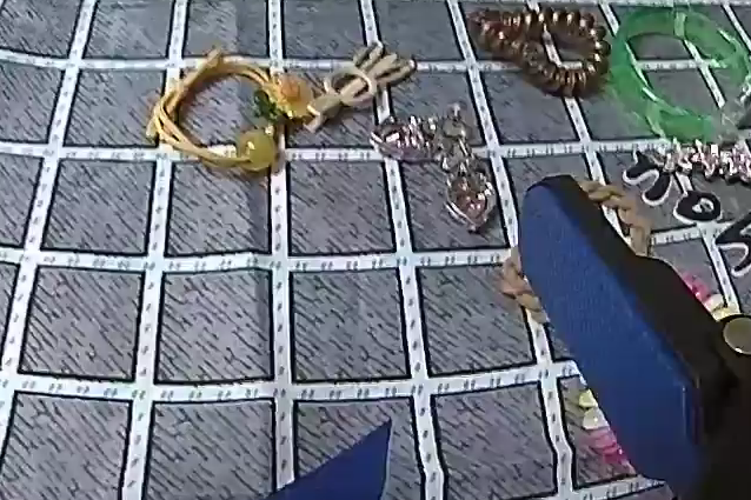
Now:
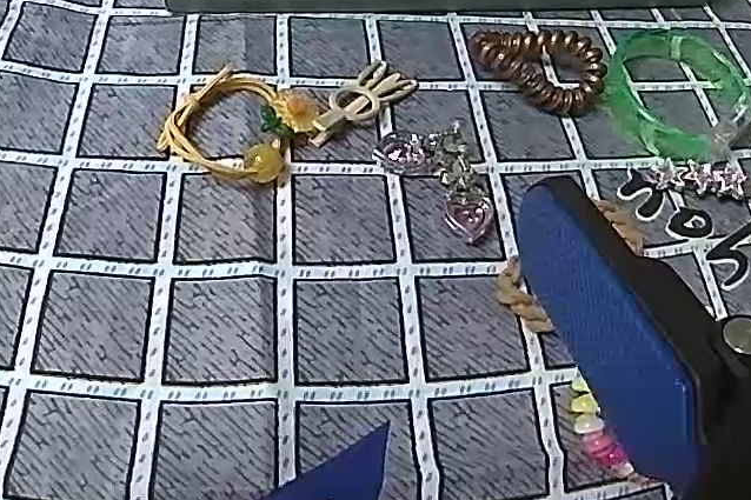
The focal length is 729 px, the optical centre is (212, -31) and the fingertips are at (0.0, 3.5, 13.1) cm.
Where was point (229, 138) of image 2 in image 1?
[221, 125]
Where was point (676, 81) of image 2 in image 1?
[680, 60]
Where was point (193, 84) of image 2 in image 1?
[183, 68]
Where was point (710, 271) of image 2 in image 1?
[719, 256]
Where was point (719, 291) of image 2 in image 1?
[729, 277]
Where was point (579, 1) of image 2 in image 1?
out of view
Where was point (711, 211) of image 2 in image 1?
[719, 193]
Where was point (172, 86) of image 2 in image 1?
[161, 71]
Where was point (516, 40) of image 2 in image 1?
[516, 19]
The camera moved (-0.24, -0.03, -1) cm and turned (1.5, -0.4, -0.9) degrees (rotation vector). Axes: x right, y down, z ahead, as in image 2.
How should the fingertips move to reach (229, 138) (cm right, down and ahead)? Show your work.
Match in image 1: (221, 125)
Lens distortion: small
Corrected for the turn = (221, 125) rotated by (-1.5, 0.4, 0.9) degrees = (224, 145)
Shift in y = 145 − 138 = 7 px, too small to triangulate
Estimated depth ≈ 26.1 cm
Right of the camera = (x − centre x) × depth / focal length = (229 − 212) × 26.1 / 729 = 0.6 cm
Down from the camera = (y − centre y) × depth / focal length = (138 − (-31)) × 26.1 / 729 = 6.1 cm
Offset = (right, down, depth) − fingertips = (0.6, 6.1, 26.1) − (0.0, 3.5, 13.1) = (0.6, 2.6, 13.0) cm
Between the fingers? no
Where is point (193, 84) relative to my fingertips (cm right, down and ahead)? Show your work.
Match in image 1: (183, 68)
Lens distortion: small
Corrected for the turn = (183, 68) rotated by (-1.5, 0.4, 0.9) degrees = (186, 87)
Shift in x = 186 − 193 = -7 px, too small to triangulate
Estimated depth ≈ 28.4 cm
Right of the camera = (x − centre x) × depth / focal length = (193 − 212) × 28.4 / 729 = -0.7 cm
Down from the camera = (y − centre y) × depth / focal length = (84 − (-31)) × 28.4 / 729 = 4.5 cm
Offset = (right, down, depth) − fingertips = (-0.7, 4.5, 28.4) − (0.0, 3.5, 13.1) = (-0.7, 1.0, 15.3) cm
Between the fingers? no
